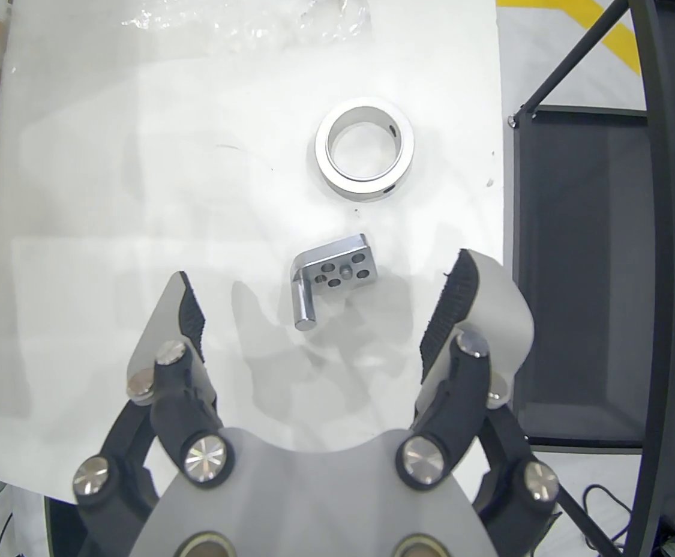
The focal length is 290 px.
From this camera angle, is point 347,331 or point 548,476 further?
point 347,331

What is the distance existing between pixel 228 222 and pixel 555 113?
2.666 feet

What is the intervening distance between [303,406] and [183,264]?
0.106 metres

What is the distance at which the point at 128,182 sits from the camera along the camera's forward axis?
0.162m

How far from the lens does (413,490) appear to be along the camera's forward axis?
0.187 ft

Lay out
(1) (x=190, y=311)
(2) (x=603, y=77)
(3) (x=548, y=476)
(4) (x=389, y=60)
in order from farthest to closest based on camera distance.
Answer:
(2) (x=603, y=77) > (4) (x=389, y=60) > (1) (x=190, y=311) > (3) (x=548, y=476)

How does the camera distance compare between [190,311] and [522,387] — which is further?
[522,387]

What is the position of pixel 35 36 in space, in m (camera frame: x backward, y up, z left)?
(-0.164, 0.173, 0.217)

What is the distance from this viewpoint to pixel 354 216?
15.2cm

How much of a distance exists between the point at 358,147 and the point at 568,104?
2.801 feet

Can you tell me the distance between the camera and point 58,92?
164mm

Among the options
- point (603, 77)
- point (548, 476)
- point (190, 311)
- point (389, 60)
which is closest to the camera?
point (548, 476)

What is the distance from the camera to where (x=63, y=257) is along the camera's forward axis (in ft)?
0.552

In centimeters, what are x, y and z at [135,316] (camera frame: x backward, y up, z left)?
(-16.6, -2.3, 12.2)

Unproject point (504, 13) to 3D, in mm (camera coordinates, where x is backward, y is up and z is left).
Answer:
(-684, 705, -450)

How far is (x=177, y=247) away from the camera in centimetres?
16.2

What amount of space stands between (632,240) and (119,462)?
3.051 ft

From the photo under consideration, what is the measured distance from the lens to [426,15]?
14.3 centimetres

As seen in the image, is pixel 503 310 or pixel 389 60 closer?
pixel 503 310

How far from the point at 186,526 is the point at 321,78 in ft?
0.610

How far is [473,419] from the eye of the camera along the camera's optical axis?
0.232 feet

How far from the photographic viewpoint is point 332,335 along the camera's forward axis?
0.157 m

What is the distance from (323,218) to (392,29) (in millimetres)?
112
